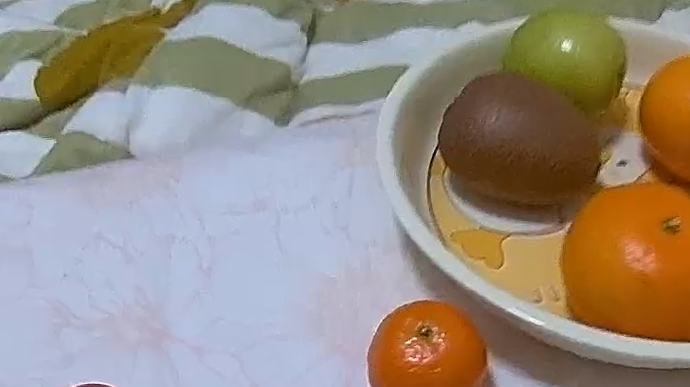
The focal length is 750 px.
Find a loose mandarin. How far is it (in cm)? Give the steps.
Location: (428, 360)
Opposite edges: (370, 344), (487, 374)
Size in pixels = sqrt((487 - 370)^2 + (374 - 344)^2) = 121 px
Physical size ≈ 3.7 cm
Depth = focal length * physical size / size in pixels = 750 * 3.7 / 121 = 22.9 cm
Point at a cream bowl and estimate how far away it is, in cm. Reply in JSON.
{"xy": [615, 346], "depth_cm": 21.1}
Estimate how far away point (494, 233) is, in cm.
28.2
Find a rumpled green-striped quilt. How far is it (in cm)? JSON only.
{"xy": [70, 26], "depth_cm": 77.8}
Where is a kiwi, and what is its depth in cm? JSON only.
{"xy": [520, 139], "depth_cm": 27.0}
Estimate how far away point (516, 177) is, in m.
0.273
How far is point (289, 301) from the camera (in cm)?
27.1
